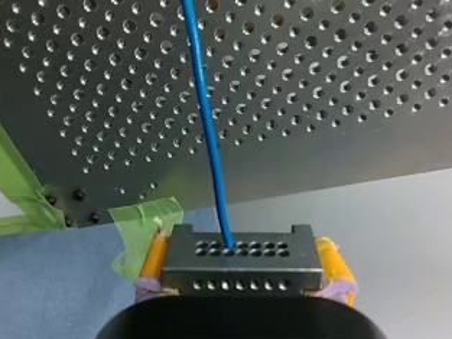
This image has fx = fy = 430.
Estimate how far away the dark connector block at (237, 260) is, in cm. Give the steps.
Physical size ≈ 4.0 cm
Edge pixels: (163, 261), (319, 260)
Size in pixels = √((319 - 163)² + (261 - 260)²) = 156 px
Depth = focal length · physical size / size in pixels = 430 · 4.0 / 156 = 11.0 cm
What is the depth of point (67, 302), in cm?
58.4
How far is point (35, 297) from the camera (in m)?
0.579
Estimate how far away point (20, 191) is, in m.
0.410
